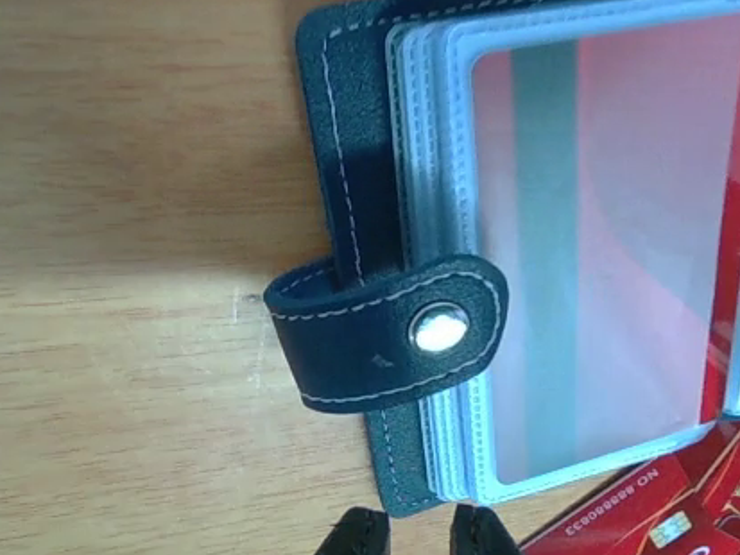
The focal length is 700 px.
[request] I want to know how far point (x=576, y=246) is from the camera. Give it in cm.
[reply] 12.0 cm
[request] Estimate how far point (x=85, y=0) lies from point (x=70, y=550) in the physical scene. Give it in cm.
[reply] 10.1 cm
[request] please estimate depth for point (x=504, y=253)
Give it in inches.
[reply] 4.6 in
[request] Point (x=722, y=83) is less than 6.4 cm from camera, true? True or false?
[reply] false
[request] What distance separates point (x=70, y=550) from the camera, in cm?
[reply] 13.8 cm
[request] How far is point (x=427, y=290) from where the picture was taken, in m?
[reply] 0.104 m
